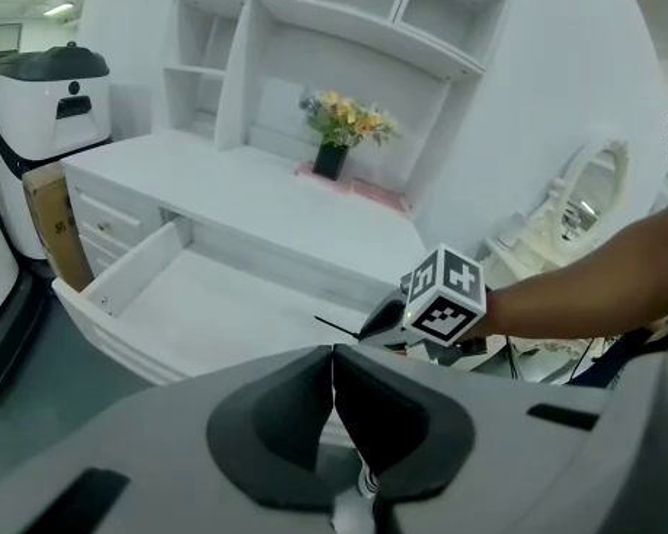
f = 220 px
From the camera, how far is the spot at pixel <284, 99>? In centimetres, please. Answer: 71.4 centimetres
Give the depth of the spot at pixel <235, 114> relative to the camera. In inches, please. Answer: 24.8 inches
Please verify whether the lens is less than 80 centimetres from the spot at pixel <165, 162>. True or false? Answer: true
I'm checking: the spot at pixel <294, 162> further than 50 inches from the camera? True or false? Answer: false
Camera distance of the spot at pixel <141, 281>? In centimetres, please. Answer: 33.5 centimetres
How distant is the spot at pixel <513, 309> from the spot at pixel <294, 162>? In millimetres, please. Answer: 836 millimetres
